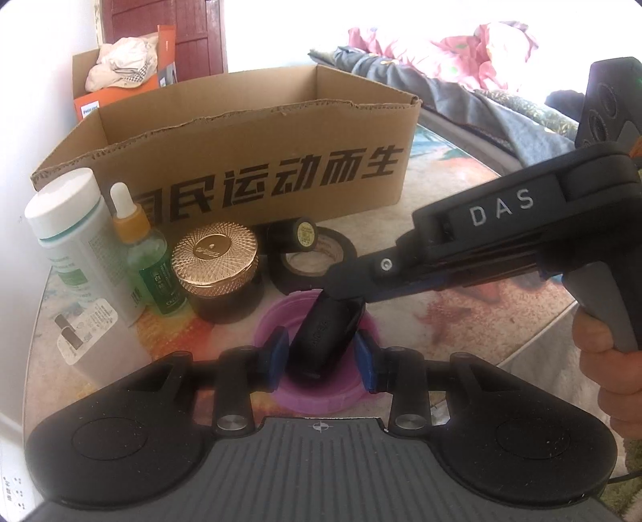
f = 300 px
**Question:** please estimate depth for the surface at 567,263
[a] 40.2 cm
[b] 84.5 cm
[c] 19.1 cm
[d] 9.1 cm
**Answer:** d

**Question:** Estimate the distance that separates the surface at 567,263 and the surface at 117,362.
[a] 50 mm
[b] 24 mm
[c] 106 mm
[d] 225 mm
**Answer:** d

